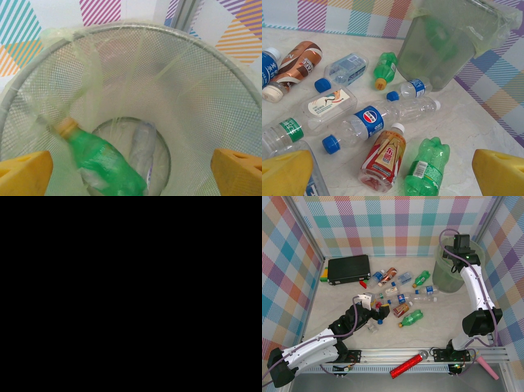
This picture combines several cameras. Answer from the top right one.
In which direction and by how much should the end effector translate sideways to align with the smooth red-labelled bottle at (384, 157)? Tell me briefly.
Just about 0.4 in left.
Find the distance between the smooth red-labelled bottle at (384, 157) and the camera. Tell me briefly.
About 10.3 in from the camera.
